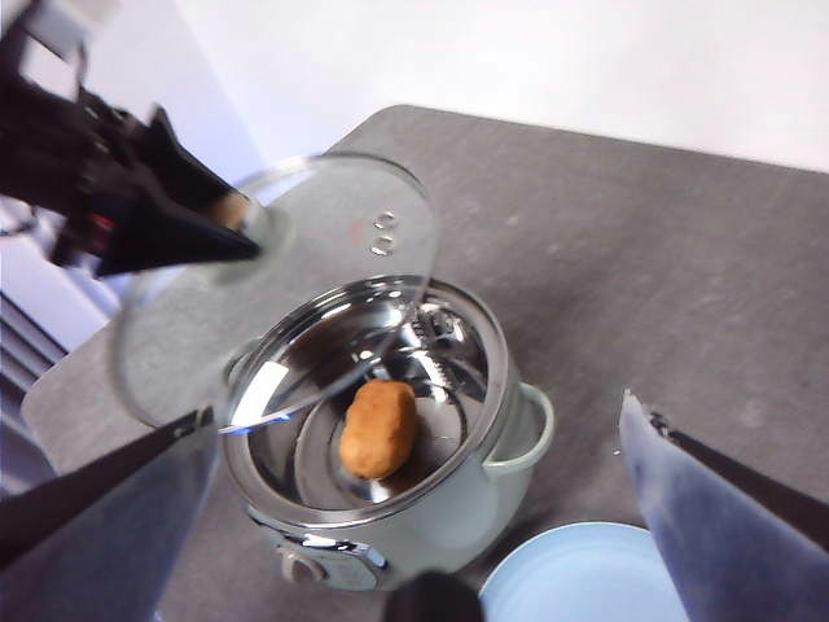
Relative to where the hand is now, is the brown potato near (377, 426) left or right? I'm going with left.
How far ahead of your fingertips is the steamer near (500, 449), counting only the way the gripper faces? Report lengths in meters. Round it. Approx. 0.23 meters.
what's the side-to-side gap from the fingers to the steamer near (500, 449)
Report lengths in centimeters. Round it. Looks like 5 centimeters right.
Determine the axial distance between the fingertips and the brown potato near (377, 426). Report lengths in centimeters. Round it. Still 29 centimeters.
